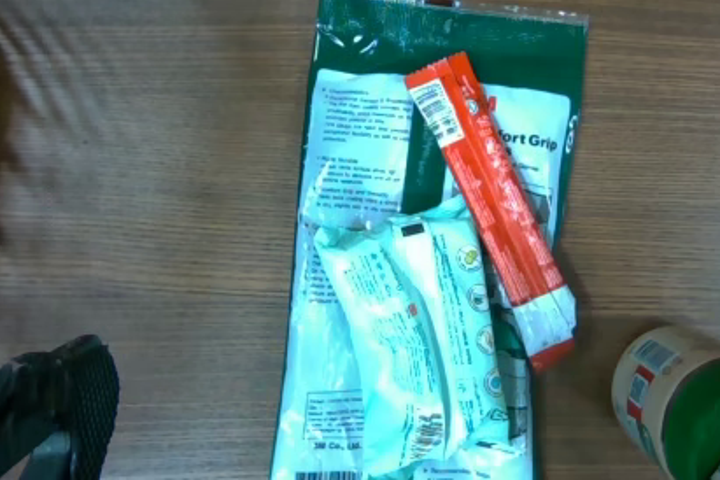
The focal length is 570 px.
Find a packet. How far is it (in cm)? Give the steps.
Location: (402, 267)
Edges: (354, 350), (491, 319)
Size in the image = sqrt((491 - 354)**2 + (350 - 319)**2) = 140 px
True size ~ 6.3 cm
Depth = focal length * true size / size in the image = 570 * 6.3 / 140 = 25.6 cm
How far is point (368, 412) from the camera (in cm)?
25.3
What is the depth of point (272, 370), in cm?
28.8
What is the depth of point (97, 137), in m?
0.286
